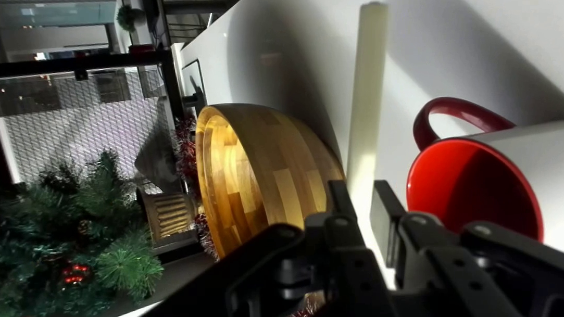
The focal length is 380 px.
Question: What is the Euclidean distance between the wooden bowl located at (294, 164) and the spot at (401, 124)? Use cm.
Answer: Roughly 12.5 cm.

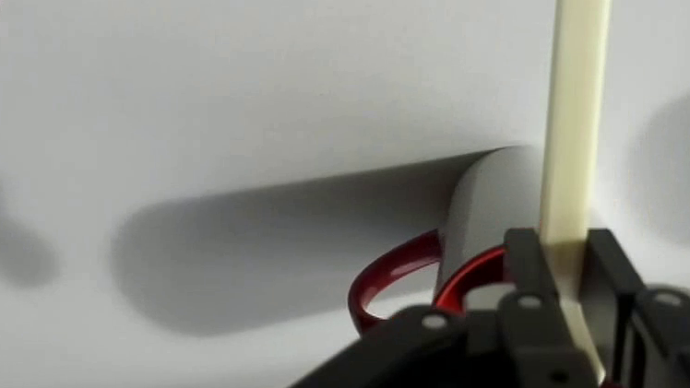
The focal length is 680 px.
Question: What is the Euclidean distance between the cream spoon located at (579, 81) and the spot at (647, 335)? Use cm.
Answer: Roughly 5.5 cm.

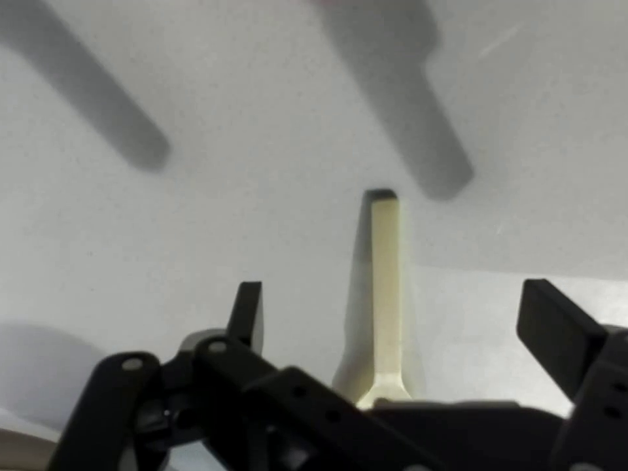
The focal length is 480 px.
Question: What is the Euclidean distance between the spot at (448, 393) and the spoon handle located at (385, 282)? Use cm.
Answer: Roughly 8.0 cm.

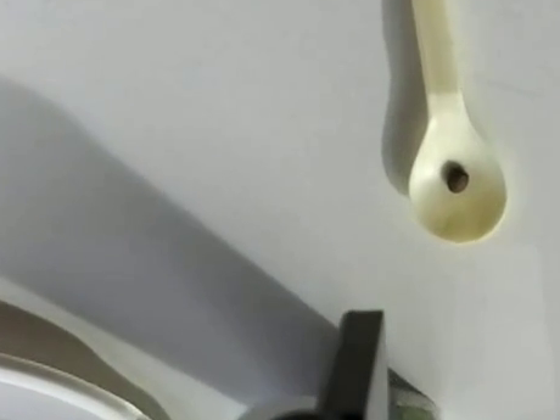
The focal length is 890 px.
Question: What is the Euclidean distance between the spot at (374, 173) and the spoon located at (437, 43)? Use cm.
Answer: Roughly 5.9 cm.

